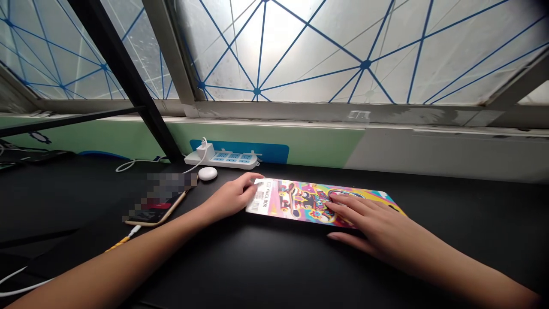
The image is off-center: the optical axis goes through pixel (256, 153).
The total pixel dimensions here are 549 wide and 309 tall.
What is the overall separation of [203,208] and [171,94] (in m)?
0.532

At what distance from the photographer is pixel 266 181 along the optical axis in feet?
1.074

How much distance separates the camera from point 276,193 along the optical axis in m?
0.292

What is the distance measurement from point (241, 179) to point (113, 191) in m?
1.366

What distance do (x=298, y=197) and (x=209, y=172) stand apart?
252 millimetres

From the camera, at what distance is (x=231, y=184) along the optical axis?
25.8 cm

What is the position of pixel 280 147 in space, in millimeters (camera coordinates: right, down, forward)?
(78, -27, 441)

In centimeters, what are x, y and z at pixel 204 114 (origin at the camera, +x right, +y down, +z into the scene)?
(-17.9, -17.7, 47.0)

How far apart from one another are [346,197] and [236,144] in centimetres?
34.6

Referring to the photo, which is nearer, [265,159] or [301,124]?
[301,124]

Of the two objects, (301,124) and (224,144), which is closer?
(301,124)

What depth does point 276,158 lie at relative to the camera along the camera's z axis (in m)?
0.467

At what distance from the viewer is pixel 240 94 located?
1.360 feet

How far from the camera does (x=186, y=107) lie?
1.473 ft

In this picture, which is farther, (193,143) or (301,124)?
(193,143)

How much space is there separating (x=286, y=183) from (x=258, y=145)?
0.633ft

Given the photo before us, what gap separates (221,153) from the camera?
474 mm

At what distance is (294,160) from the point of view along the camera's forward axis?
461 mm

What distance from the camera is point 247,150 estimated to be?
0.468 meters

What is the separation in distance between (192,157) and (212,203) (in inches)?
10.82

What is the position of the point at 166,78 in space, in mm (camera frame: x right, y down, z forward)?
(-299, -333, 452)
